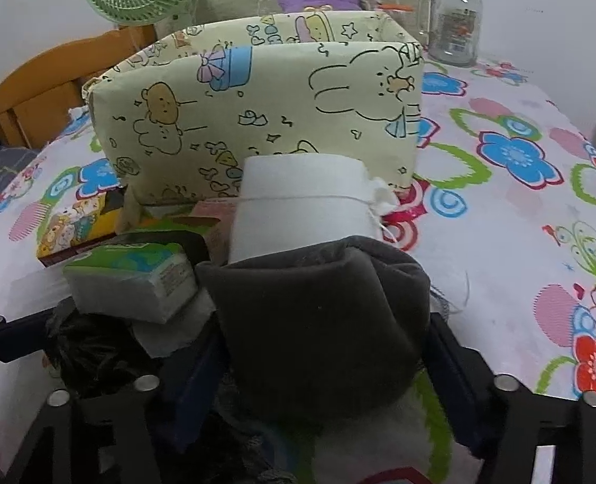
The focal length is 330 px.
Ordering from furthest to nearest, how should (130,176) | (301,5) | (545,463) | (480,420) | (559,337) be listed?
(301,5) → (130,176) → (559,337) → (545,463) → (480,420)

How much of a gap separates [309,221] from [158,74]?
0.11 m

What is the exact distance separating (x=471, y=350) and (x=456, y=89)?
0.35 meters

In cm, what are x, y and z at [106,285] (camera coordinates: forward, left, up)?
(11.1, 7.6, -1.7)

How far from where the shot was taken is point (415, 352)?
0.10 metres

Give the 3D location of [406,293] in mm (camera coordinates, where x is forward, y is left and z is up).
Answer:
(94, -32, -16)

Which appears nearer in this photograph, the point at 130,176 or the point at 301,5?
the point at 130,176

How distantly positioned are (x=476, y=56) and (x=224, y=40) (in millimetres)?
369

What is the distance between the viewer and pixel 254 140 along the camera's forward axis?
0.555 feet

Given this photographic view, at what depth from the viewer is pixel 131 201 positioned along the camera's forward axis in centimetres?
19.9

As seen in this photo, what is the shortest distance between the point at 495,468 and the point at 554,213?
200 mm

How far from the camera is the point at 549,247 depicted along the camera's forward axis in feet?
0.51

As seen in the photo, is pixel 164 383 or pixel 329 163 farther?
pixel 329 163

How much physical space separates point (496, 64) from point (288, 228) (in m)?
0.52

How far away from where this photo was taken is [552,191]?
188 millimetres

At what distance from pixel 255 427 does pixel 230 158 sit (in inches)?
5.45

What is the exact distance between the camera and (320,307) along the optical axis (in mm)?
90

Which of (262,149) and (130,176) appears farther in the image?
(130,176)

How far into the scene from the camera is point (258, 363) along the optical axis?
100 mm

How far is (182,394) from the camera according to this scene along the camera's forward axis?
0.07 meters

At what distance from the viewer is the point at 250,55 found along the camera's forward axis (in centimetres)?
13.4

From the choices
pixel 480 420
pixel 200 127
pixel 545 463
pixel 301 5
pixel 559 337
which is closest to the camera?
pixel 480 420

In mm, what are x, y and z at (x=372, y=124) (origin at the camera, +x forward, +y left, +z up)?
(158, -38, 61)
